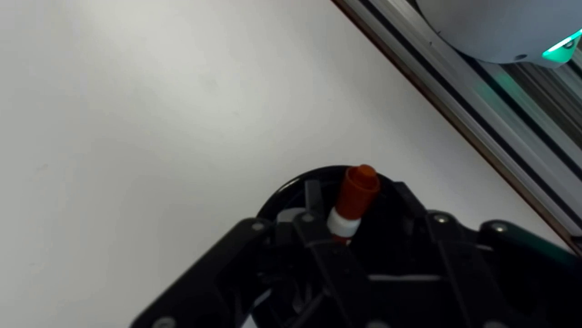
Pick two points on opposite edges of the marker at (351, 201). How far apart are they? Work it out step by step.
Actual size ≈ 1.6 cm
Endpoints: (337, 196), (368, 208)
Size in pixels = √((368 - 337)² + (208 - 196)²) = 33 px
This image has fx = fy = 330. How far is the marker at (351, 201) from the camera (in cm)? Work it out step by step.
Depth = focal length × actual size / size in pixels = 330 × 1.6 / 33 = 16.0 cm
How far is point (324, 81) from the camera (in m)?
0.29
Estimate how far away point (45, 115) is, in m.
0.24
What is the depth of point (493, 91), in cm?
27.2
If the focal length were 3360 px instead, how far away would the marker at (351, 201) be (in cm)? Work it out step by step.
Depth = focal length × actual size / size in pixels = 3360 × 1.6 / 33 = 162.9 cm
